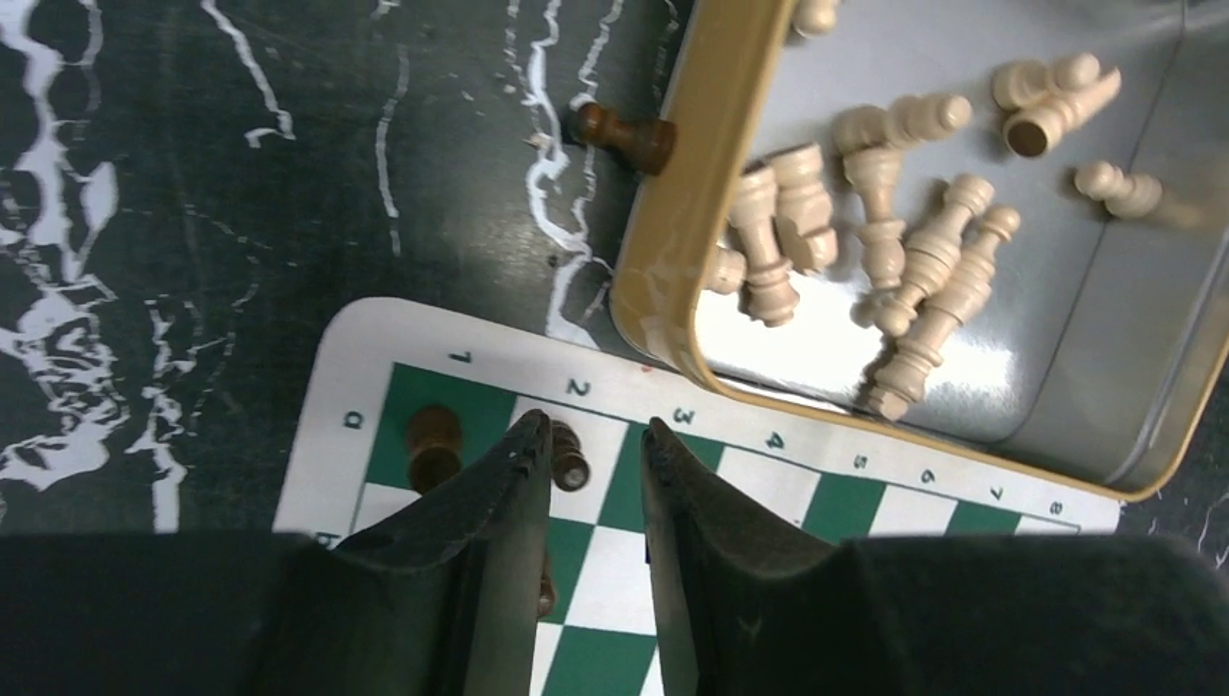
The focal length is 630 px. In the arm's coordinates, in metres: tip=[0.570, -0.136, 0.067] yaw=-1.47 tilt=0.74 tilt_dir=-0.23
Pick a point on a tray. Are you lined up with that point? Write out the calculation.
Tray: pixel (1073, 380)
Going straight down, the gripper lands at: (553, 386)
Offset right in the picture ≈ 0.198 m
Offset up in the picture ≈ -0.008 m
Picture right, in the arm's axes = (cos(yaw), sin(yaw)) = (cos(-1.47), sin(-1.47)) = (0.101, -0.995)
Picture up, in the arm's axes = (-sin(yaw), cos(yaw)) = (0.995, 0.101)
Move = offset right × picture right + offset up × picture up = 0.198 × (0.101, -0.995) + (-0.008) × (0.995, 0.101) = (0.012, -0.198) m
Target = tip + move = (0.570, -0.136) + (0.012, -0.198) = (0.582, -0.334) m
Distance to move = √(0.012² + (-0.198)²) = 0.198 m
Lined up (within 0.02 m)? 0.198 ≥ 0.02, so no
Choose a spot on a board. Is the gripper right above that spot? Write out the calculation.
Board: pixel (855, 485)
Going straight down, the gripper lands at: (553, 386)
Offset right in the picture ≈ 0.113 m
Offset up in the picture ≈ -0.045 m
Picture right, in the arm's axes = (cos(yaw), sin(yaw)) = (cos(-1.47), sin(-1.47)) = (0.101, -0.995)
Picture up, in the arm's axes = (-sin(yaw), cos(yaw)) = (0.995, 0.101)
Move = offset right × picture right + offset up × picture up = 0.113 × (0.101, -0.995) + (-0.045) × (0.995, 0.101) = (-0.033, -0.117) m
Target = tip + move = (0.570, -0.136) + (-0.033, -0.117) = (0.537, -0.253) m
Distance to move = √((-0.033)² + (-0.117)²) = 0.122 m
Lined up (within 0.02 m)? 0.122 ≥ 0.02, so no
